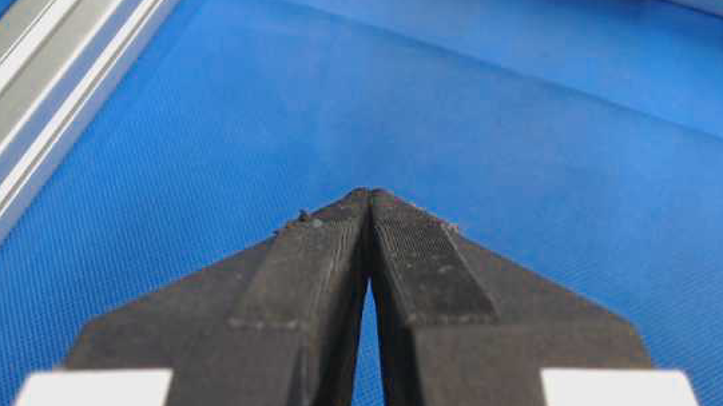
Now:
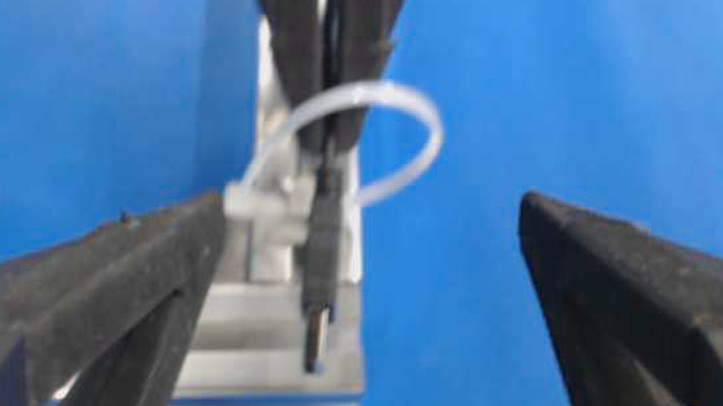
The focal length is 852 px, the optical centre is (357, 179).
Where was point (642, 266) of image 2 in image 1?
on the gripper
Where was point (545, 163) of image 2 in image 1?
out of view
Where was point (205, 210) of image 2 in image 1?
moved
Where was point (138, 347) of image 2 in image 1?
on the gripper
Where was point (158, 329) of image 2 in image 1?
on the gripper
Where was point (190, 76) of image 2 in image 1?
out of view
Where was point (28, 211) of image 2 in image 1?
out of view
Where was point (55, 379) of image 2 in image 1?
on the gripper
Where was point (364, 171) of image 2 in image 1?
out of view
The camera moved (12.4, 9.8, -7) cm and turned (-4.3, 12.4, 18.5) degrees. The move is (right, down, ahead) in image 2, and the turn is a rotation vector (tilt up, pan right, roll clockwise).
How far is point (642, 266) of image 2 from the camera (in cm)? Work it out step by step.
Match in image 1: it moves with the camera, so can't triangulate
Depth ≈ 10.3 cm
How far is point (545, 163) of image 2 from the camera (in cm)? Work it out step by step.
Match in image 1: out of view, so can't triangulate
Depth ≈ 28.3 cm
